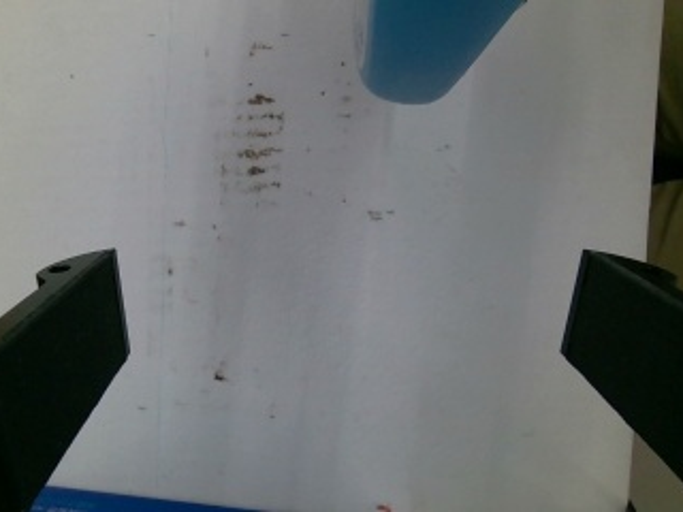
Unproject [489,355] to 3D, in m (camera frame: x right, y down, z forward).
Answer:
(0.091, 0.061, 0.294)

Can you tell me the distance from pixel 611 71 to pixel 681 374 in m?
0.272

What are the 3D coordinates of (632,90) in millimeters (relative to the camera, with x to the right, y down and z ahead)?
(173, -99, 289)

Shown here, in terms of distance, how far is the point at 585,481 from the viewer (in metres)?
0.295

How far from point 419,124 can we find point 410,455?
207 millimetres

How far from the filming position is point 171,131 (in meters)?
0.293

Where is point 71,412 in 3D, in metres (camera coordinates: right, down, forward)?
(-0.046, 0.027, 0.075)

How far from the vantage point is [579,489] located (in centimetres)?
29.5

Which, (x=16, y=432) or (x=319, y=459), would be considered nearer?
(x=16, y=432)

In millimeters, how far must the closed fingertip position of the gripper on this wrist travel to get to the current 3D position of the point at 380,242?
181

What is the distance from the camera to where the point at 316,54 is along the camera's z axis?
0.954 ft

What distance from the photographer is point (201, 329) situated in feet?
0.969

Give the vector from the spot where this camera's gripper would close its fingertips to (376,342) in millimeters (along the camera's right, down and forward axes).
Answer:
(21, 47, 180)

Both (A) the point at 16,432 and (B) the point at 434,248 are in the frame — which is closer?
(A) the point at 16,432

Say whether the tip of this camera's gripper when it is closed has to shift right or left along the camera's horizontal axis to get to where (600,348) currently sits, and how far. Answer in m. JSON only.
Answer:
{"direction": "right", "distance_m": 0.050}

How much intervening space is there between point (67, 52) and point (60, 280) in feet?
0.943

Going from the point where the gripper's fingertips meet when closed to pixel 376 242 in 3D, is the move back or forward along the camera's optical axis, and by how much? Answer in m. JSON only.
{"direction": "forward", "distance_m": 0.179}

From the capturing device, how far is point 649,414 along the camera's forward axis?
8.2 centimetres

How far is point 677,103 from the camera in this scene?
43.7 cm

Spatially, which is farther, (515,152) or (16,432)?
(515,152)

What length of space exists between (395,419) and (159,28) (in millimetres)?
294

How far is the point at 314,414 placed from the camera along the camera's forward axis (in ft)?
0.971

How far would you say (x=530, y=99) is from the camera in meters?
0.290

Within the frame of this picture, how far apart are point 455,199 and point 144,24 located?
23.0cm

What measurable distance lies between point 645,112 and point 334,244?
0.201 metres
